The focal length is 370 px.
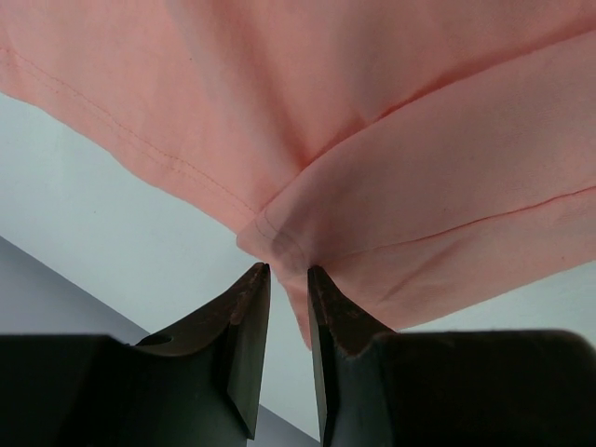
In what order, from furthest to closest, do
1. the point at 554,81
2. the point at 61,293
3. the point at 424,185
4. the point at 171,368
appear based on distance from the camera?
the point at 61,293, the point at 424,185, the point at 554,81, the point at 171,368

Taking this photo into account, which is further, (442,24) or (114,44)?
(114,44)

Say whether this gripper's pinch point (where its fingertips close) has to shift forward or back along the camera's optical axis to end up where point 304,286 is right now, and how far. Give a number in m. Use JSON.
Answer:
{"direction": "forward", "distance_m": 0.021}

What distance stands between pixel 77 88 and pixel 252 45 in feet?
0.330

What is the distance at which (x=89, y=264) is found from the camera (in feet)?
0.994

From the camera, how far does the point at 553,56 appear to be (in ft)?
0.287

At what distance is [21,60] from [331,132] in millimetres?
153

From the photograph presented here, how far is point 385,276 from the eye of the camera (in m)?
0.146

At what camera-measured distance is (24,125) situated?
0.675 feet

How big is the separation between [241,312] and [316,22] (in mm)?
84

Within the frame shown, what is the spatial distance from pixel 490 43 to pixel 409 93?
0.078 feet

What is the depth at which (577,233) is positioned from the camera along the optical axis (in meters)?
0.113

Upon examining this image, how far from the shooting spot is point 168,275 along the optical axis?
0.257 m

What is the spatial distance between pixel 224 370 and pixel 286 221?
0.285 ft

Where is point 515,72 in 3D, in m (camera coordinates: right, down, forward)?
(0.055, -0.040, 0.092)

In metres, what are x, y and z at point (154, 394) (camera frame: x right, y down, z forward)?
(-0.018, 0.020, 0.045)

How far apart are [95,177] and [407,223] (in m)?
0.180

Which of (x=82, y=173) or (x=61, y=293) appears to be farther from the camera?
(x=61, y=293)

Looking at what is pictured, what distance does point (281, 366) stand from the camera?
0.284m

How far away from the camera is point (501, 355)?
0.033 meters

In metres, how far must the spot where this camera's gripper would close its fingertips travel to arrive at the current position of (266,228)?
0.021

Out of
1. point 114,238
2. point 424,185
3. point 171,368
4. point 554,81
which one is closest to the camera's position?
point 171,368

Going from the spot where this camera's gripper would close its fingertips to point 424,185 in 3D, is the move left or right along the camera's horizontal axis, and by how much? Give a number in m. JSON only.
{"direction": "right", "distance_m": 0.047}

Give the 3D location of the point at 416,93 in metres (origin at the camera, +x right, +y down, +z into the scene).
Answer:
(0.034, -0.040, 0.107)

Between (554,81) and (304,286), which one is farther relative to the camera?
(304,286)

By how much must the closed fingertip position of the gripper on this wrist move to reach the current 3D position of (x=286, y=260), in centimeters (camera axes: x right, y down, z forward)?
(-0.1, -0.2, 1.5)

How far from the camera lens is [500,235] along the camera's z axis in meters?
0.120
